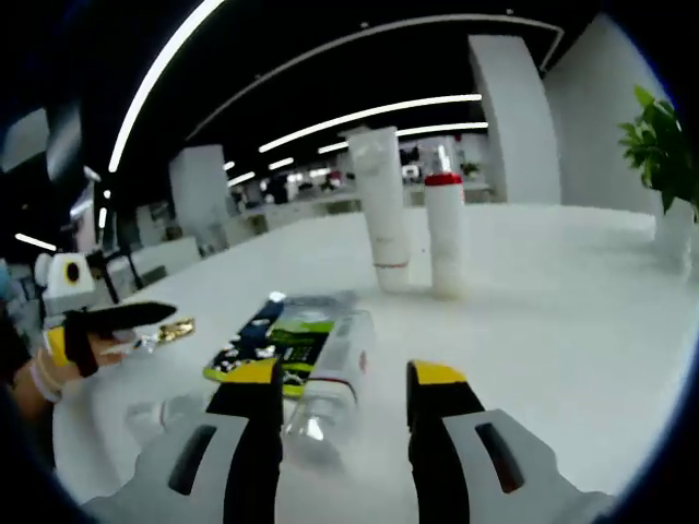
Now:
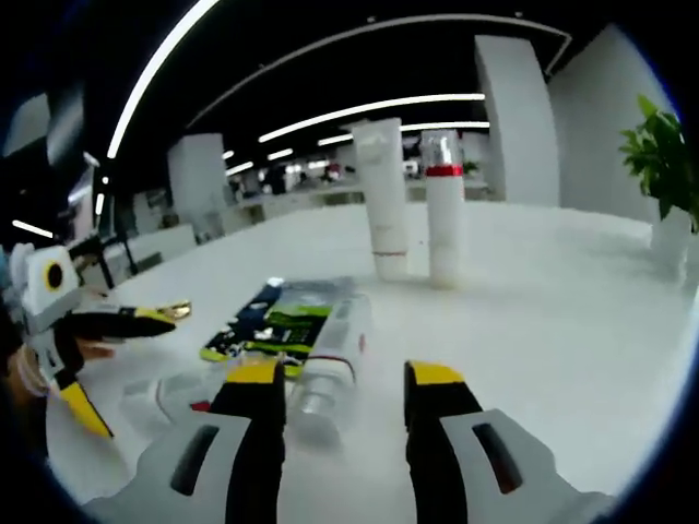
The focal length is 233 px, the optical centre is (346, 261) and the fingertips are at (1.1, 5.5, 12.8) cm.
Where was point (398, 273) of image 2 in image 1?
[400, 284]
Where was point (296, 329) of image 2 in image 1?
[298, 346]
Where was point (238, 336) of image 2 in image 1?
[241, 355]
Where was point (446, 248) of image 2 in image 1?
[447, 258]
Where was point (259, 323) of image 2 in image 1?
[261, 341]
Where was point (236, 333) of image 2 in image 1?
[239, 351]
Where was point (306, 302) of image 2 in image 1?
[308, 319]
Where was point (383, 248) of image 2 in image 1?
[385, 260]
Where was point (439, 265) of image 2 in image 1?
[442, 274]
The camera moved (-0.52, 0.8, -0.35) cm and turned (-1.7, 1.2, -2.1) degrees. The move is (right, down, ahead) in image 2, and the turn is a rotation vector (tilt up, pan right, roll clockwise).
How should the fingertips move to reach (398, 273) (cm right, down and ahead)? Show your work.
Same point in image 1: (400, 284)
Lens distortion: small
With the camera's turn undone = (400, 284) rotated by (1.7, -1.2, 2.1) degrees = (394, 279)
Shift in y = 279 - 273 = 6 px, too small to triangulate
Depth by eye ~ 27.7 cm
Right of the camera = (x - centre x) * depth / focal length = (398 - 346) * 27.7 / 233 = 6.2 cm
Down from the camera = (y - centre y) * depth / focal length = (273 - 261) * 27.7 / 233 = 1.4 cm
From the fingertips = (right, down, depth) - fingertips = (6.2, 1.4, 27.7) - (1.1, 5.5, 12.8) = (5.1, -4.1, 14.9) cm
Between the fingers? no
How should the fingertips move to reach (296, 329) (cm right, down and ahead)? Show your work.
Same point in image 1: (298, 346)
Lens distortion: small
With the camera's turn undone = (298, 346) rotated by (1.7, -1.2, 2.1) degrees = (290, 337)
Shift in y = 337 - 329 = 8 px, too small to triangulate
Depth by eye ~ 20.7 cm
Right of the camera ~ -4.7 cm
Down from the camera ~ 6.3 cm
From the fingertips = (right, down, depth) - fingertips = (-4.7, 6.3, 20.7) - (1.1, 5.5, 12.8) = (-5.8, 0.8, 7.9) cm
Between the fingers? no
